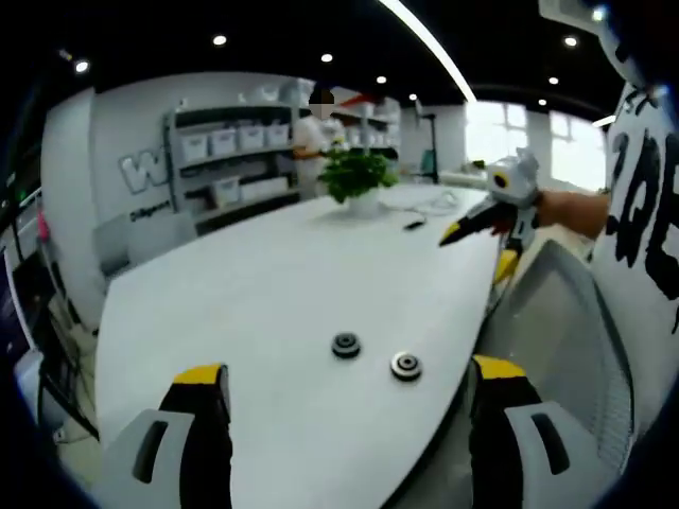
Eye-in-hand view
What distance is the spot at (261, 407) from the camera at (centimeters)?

Approximately 23.7 centimeters.

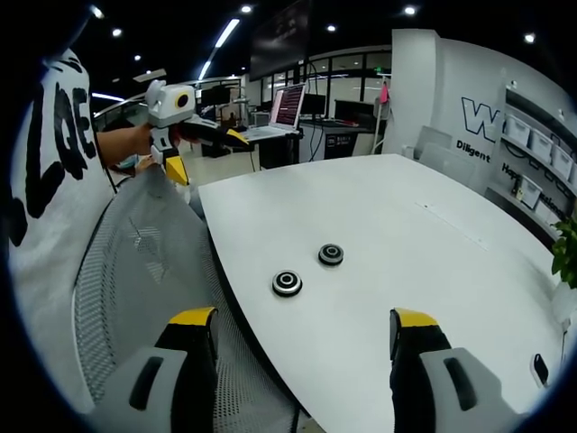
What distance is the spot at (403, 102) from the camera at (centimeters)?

Approximately 194.5 centimeters.

